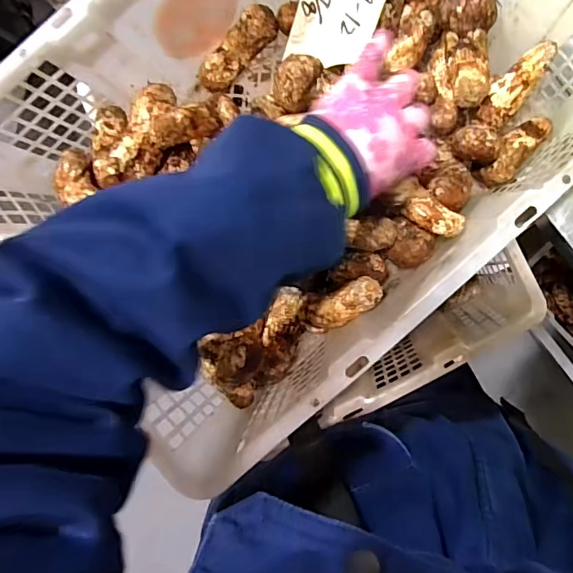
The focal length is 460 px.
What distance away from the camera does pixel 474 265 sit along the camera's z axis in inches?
12.32

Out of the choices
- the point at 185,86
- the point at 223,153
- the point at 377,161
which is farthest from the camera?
the point at 185,86

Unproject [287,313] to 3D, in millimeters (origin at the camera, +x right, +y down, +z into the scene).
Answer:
(6, 23, 471)

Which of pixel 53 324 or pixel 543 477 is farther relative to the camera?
pixel 543 477

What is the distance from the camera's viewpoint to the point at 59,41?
36.6cm

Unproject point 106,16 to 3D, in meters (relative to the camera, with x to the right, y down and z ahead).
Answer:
(-0.141, -0.218, 0.369)

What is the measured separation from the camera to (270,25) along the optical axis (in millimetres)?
445

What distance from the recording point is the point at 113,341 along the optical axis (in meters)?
0.247

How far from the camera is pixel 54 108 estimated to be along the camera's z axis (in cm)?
43.3

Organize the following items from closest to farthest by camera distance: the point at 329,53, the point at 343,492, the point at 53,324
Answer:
the point at 53,324 → the point at 343,492 → the point at 329,53

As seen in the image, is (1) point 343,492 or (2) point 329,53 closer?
(1) point 343,492

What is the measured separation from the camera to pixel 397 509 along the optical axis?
0.326m

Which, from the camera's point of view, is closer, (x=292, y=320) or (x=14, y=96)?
(x=14, y=96)

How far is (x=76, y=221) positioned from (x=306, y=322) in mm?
249

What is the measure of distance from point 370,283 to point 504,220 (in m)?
0.124

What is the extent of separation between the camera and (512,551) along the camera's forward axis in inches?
11.74

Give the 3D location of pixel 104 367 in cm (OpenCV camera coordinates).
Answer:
(-8.5, 3.6, 24.5)

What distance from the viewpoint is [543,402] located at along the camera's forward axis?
1134 millimetres

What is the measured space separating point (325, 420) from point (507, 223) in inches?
11.45

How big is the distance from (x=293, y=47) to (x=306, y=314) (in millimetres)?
262

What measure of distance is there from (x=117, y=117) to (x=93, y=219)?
0.822 ft

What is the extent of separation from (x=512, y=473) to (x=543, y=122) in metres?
0.328

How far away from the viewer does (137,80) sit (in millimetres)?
446
